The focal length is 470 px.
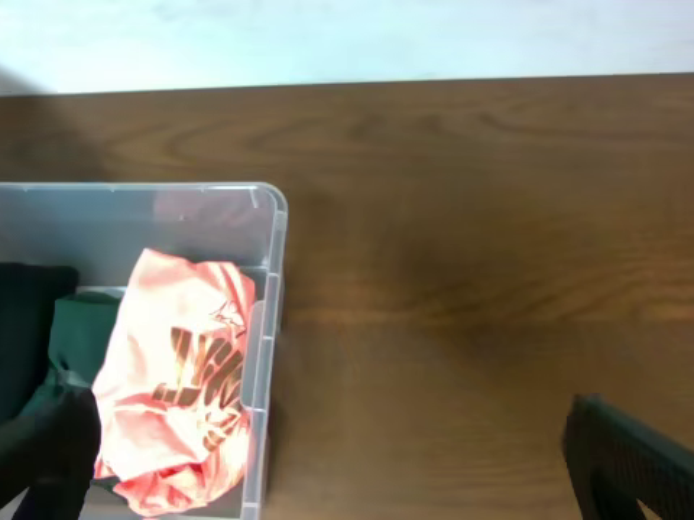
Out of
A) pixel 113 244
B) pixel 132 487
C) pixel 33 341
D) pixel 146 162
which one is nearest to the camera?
pixel 132 487

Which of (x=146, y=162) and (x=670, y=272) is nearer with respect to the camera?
(x=670, y=272)

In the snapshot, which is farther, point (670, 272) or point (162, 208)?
point (670, 272)

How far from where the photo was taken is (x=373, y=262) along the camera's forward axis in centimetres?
51.0

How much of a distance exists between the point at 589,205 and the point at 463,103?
0.20 metres

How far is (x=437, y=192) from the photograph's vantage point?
550mm

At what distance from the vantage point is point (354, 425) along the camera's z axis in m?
0.43

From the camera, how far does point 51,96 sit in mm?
646

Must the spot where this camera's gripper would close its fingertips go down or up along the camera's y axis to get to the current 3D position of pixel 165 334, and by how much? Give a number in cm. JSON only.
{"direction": "down", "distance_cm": 3.0}

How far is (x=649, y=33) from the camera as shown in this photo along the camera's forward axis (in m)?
0.59

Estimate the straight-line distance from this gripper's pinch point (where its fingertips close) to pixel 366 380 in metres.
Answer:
0.37

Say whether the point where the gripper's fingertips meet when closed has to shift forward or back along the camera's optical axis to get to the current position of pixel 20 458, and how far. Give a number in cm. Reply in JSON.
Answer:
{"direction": "back", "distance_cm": 2.4}

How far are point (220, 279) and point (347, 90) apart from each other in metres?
0.34

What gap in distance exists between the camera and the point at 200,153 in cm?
58.9

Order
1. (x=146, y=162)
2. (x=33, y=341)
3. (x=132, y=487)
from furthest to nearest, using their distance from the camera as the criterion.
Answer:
(x=146, y=162) → (x=33, y=341) → (x=132, y=487)

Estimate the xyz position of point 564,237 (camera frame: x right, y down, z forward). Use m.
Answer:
(0.237, -0.024, 0.518)

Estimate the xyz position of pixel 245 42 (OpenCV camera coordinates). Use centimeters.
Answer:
(-13.1, -27.8, 59.2)

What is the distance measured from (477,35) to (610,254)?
311 mm

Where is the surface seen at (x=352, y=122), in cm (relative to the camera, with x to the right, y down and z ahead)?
(0.6, -17.9, 60.7)

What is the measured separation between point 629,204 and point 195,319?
0.48 m

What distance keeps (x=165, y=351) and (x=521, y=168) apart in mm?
442

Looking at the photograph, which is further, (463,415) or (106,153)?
(106,153)

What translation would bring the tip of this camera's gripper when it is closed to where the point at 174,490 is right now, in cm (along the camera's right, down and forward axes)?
(-13.3, 14.7, 26.8)

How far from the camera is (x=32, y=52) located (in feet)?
1.97

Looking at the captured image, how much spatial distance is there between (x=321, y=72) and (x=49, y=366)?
47.5cm

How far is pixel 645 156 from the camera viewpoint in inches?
22.37

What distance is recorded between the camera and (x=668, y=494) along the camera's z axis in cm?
7.0
